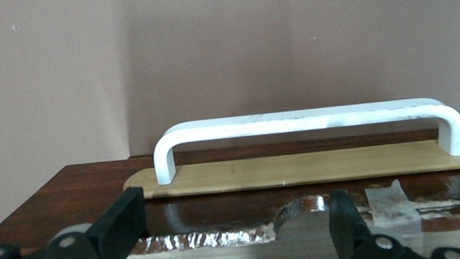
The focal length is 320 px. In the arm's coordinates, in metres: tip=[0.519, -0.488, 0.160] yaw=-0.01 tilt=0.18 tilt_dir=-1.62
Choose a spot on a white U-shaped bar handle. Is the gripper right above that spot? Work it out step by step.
White U-shaped bar handle: pixel (409, 109)
Spot straight below the gripper: (241, 160)
Offset right in the image ≈ 0.108 m
Offset up in the image ≈ 0.034 m
Image right, in the arm's axes = (cos(yaw), sin(yaw)) = (cos(-0.01), sin(-0.01)) = (1.000, -0.010)
Image up, in the arm's axes = (-sin(yaw), cos(yaw)) = (0.010, 1.000)
Move = offset right · image right + offset up · image up = 0.108 · (1.000, -0.010) + 0.034 · (0.010, 1.000) = (0.108, 0.033) m
New position = tip + move = (0.519, -0.488) + (0.108, 0.033) = (0.627, -0.455) m
Distance to move = √(0.108² + 0.033²) = 0.113 m
Lined up (within 0.02 m)? 0.113 ≥ 0.02, so no
